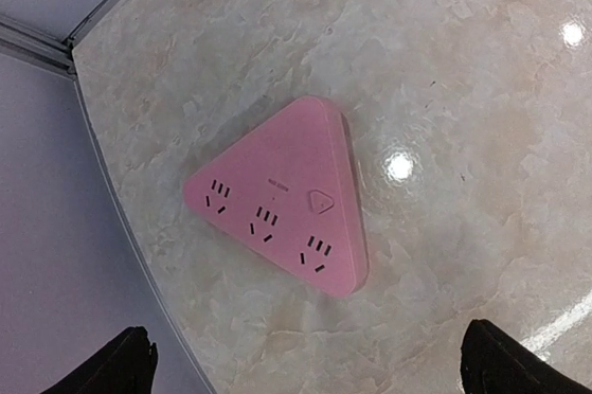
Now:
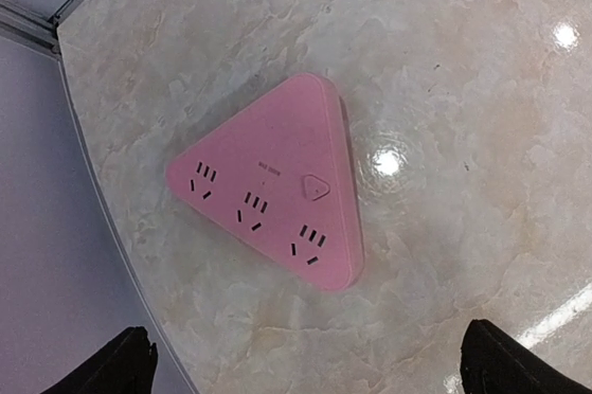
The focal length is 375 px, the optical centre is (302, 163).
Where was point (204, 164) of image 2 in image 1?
[218, 182]
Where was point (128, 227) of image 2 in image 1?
[148, 240]
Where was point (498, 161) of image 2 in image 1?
[492, 171]
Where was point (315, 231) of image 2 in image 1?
[321, 241]
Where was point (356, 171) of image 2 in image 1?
[359, 184]
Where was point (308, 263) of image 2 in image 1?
[316, 270]
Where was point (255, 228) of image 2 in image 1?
[267, 239]
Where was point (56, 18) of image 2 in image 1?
[70, 40]
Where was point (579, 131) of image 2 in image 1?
[571, 140]
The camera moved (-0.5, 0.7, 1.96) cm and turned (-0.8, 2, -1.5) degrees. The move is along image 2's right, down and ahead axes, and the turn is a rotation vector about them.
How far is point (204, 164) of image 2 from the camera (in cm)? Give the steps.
Same point in image 1: (218, 182)
Lens distortion: small
Corrected for the turn = (218, 182) rotated by (0.8, -2, 1.5) degrees = (204, 174)
Shift in y = 174 - 164 = 10 px
Pixels from centre = 174 - 163 = 11 px
Depth = (focal length × move down - pixels from centre × move ahead) / shift = (375 × 0.7 - 11 × 1.96) / 10 = (262.5 - 21.56) / 10 = 240.94 / 10 = 24.1 cm
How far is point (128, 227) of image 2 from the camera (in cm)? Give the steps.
Same point in image 1: (148, 240)
Lens distortion: too large to triangulate
Depth ≈ 30.1 cm
